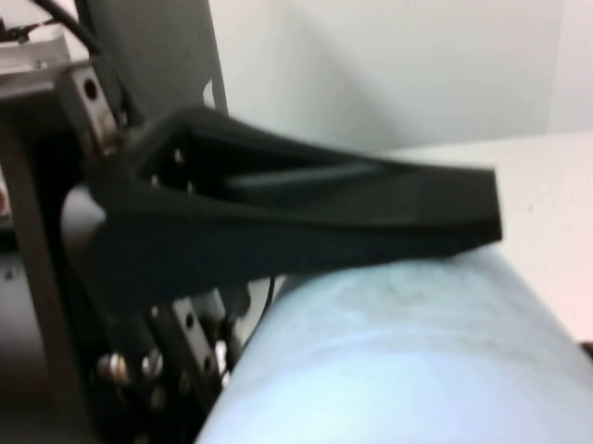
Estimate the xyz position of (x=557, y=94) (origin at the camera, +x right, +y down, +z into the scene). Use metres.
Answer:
(0.518, -0.260, 1.090)

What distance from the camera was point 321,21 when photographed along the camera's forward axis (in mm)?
1045

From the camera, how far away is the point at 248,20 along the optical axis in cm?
105.2

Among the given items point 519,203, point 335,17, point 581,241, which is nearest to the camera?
point 581,241

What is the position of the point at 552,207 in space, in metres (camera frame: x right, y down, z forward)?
(0.393, -0.032, 0.840)

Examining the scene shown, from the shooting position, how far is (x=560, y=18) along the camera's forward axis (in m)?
1.02

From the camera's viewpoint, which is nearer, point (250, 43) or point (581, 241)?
point (581, 241)

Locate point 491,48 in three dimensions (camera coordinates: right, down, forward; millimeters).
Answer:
(377, -337, 1051)

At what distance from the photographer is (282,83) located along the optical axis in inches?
43.89

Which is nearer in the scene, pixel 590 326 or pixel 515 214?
pixel 590 326

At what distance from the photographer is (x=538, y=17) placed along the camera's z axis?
102.1 centimetres

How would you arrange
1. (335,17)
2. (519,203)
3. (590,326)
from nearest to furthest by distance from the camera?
1. (590,326)
2. (519,203)
3. (335,17)

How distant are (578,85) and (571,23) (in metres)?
0.12

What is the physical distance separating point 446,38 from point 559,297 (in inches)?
22.74

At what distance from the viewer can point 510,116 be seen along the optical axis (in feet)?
3.67

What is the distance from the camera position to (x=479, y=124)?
1.13 metres

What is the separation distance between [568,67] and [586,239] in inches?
17.99

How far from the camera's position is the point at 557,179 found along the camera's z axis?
0.91 metres

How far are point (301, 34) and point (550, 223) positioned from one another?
562 mm

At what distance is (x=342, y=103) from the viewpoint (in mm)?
1127

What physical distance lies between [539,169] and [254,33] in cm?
57.0

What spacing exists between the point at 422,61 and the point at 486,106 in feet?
0.53

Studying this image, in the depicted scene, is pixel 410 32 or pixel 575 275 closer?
pixel 575 275
